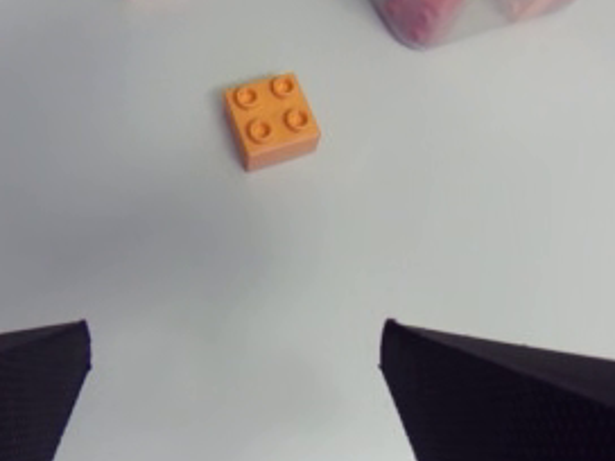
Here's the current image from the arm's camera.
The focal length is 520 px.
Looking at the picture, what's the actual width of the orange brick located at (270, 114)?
0.032 m
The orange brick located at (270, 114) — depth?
0.207 m
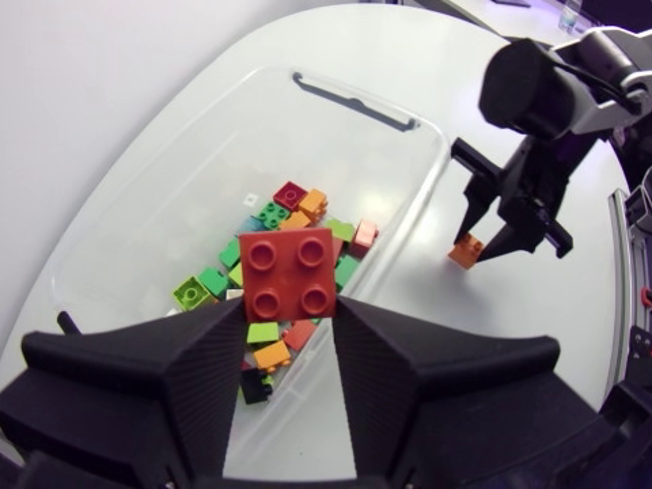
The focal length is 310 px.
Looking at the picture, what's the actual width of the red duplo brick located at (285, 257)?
0.032 m
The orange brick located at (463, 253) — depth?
0.301 m
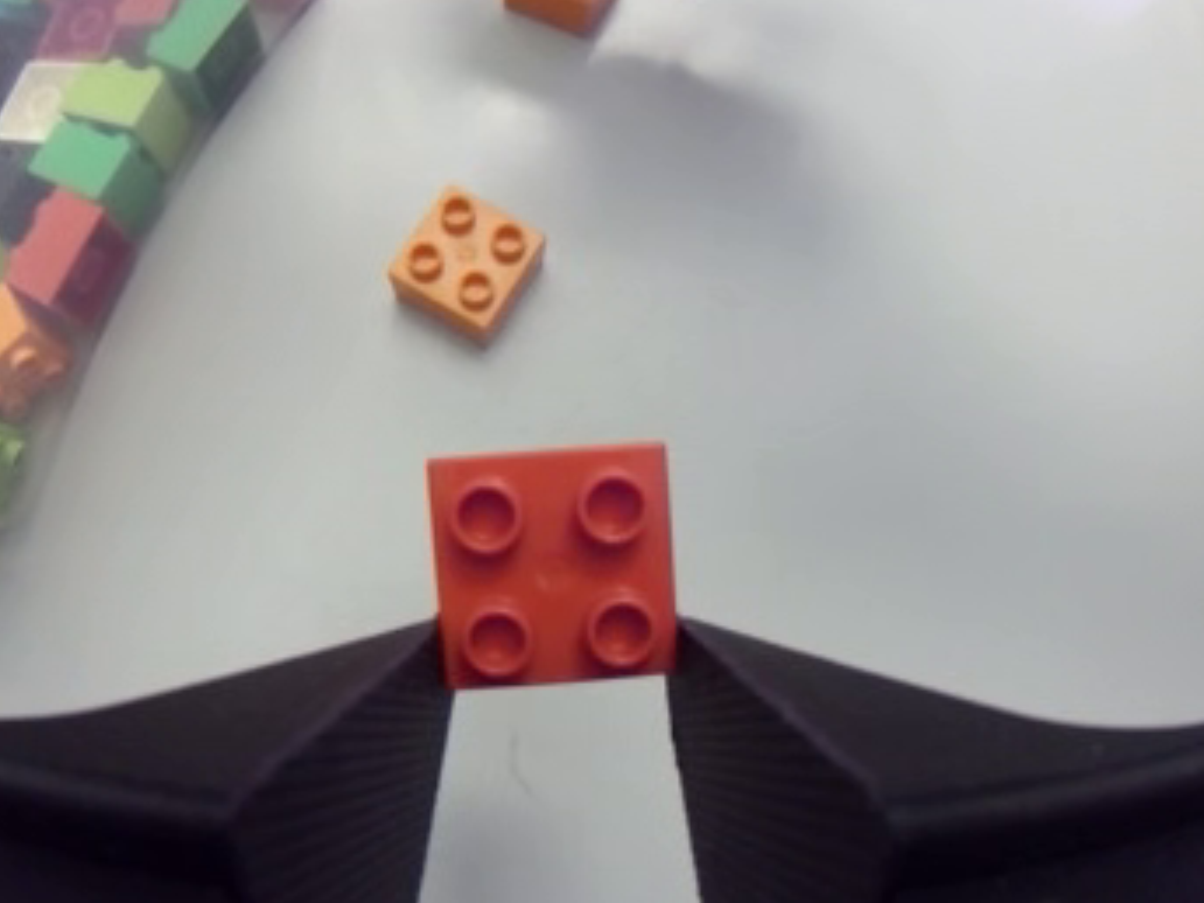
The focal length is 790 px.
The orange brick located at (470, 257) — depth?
0.207 m
